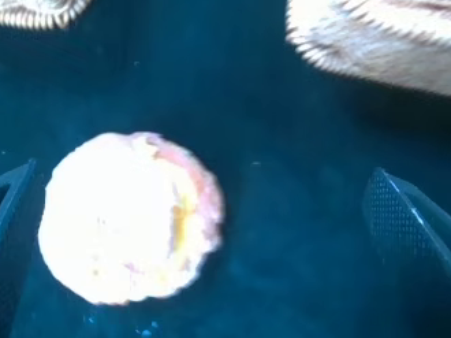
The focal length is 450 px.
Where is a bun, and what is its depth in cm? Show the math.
Location: (130, 219)
Opposite edges: (131, 134), (131, 301)
Size in pixels = 301 - 134 = 167 px
Actual size ≈ 6.8 cm
Distance = focal length · actual size / size in pixels = 450 · 6.8 / 167 = 18.3 cm
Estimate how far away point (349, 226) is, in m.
0.212
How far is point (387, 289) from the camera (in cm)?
21.4
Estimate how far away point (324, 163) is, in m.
0.210
